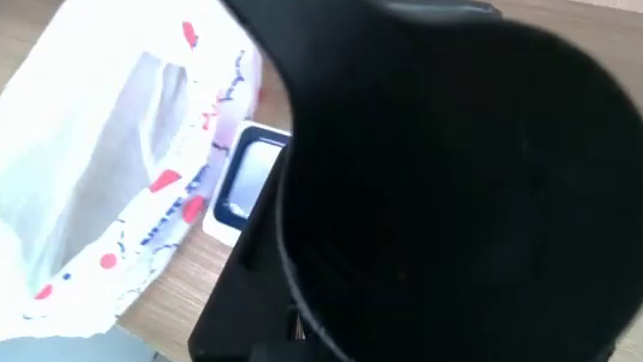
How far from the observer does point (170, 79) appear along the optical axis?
1.487ft

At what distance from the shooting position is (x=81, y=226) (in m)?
0.423

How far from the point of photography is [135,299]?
38.9 centimetres

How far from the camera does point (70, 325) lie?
0.358m

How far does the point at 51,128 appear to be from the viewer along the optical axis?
40.7cm

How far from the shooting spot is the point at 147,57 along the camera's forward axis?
442 millimetres

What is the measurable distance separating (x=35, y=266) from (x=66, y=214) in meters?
0.058

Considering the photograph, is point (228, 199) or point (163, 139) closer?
point (228, 199)

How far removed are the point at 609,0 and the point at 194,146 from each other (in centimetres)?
39.3

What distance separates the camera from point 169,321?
375 millimetres

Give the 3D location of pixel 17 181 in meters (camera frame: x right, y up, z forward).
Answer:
(-0.296, 0.000, 0.391)

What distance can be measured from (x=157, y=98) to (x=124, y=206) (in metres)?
0.130

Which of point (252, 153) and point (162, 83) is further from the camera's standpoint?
point (162, 83)

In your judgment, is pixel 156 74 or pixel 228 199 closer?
pixel 228 199

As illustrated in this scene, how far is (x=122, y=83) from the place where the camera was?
45.5cm

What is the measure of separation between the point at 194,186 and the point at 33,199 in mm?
183

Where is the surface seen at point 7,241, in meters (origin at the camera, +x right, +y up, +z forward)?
(-0.304, -0.059, 0.391)

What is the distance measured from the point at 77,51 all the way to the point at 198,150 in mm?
186

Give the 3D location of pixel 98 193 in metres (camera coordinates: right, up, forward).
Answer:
(-0.241, -0.013, 0.433)

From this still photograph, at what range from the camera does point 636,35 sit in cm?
35.1

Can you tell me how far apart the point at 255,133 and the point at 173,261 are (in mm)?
153
